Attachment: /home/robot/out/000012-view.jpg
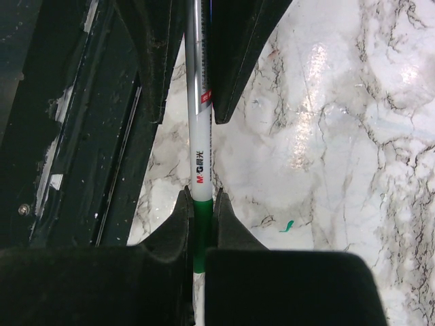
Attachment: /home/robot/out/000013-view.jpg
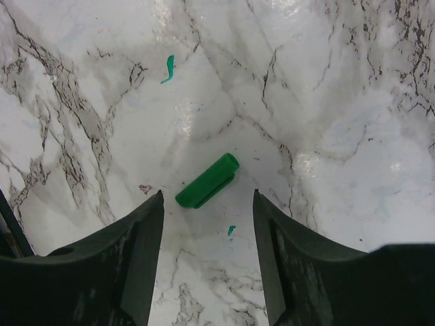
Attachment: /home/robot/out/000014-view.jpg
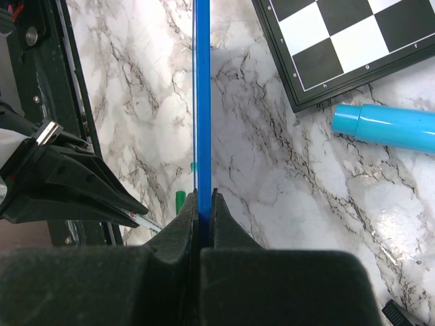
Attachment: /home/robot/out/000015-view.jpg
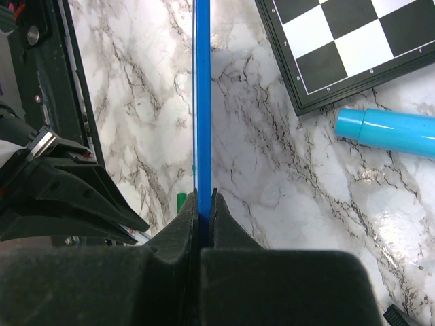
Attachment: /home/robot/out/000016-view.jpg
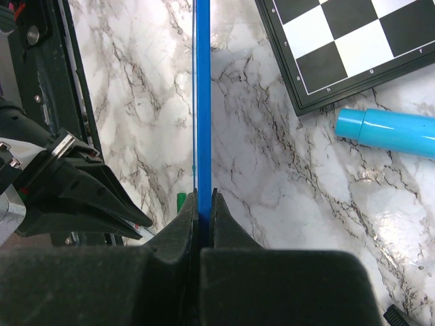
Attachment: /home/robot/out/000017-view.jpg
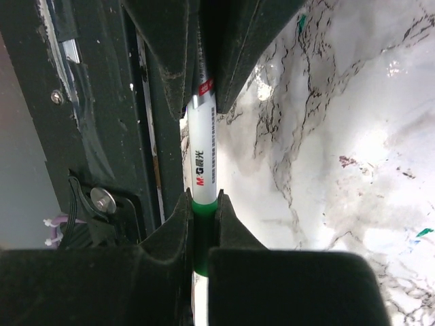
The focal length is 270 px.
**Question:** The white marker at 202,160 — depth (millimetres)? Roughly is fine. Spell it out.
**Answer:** One hundred four millimetres

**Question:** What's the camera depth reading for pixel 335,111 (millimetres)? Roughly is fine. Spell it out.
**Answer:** One hundred forty-one millimetres

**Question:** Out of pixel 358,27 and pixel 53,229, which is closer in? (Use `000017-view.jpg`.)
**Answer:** Pixel 358,27

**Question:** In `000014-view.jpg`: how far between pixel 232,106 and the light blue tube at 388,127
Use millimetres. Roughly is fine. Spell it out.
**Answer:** One hundred fifty-three millimetres

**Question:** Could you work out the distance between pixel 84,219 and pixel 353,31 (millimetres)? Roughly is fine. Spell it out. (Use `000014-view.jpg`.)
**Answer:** Two hundred eighty-six millimetres

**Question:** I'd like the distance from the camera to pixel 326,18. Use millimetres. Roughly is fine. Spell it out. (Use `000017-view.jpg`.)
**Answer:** One hundred twenty-four millimetres

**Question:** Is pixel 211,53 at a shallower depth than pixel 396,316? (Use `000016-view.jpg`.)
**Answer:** No

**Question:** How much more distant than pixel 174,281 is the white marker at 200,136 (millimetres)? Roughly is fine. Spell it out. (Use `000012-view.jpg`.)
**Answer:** Sixty-nine millimetres

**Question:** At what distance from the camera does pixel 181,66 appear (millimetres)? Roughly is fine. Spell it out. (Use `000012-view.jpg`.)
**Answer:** Two hundred sixty-two millimetres

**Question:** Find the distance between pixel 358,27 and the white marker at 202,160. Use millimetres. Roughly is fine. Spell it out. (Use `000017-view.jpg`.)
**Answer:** Ninety-five millimetres

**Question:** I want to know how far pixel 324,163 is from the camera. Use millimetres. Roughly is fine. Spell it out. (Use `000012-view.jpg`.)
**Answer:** Two hundred thirty-nine millimetres

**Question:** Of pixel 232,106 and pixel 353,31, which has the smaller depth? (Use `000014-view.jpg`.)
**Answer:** Pixel 353,31

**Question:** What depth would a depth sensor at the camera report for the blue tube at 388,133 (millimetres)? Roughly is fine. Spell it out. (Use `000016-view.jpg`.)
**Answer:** Two hundred twelve millimetres

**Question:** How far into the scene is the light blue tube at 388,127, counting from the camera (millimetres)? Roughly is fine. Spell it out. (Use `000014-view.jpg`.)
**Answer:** Two hundred twelve millimetres

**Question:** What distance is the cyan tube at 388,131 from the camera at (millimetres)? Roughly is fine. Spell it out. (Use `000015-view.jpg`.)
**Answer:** Two hundred twelve millimetres

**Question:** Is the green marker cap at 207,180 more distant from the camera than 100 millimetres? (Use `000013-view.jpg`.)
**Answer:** Yes

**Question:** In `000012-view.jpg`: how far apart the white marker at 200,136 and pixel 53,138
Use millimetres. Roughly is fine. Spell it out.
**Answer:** Two hundred twenty millimetres

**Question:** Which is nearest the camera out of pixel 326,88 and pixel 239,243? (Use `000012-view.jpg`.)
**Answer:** Pixel 239,243

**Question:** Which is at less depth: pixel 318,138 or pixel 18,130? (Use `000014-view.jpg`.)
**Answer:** Pixel 18,130

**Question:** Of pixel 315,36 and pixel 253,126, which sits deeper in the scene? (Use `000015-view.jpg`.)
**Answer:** Pixel 253,126

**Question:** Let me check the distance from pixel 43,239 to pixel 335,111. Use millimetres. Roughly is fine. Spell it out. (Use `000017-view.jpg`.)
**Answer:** Three hundred eighty-five millimetres

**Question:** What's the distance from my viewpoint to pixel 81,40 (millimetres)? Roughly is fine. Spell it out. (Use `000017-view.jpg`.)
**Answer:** One hundred eighty-seven millimetres

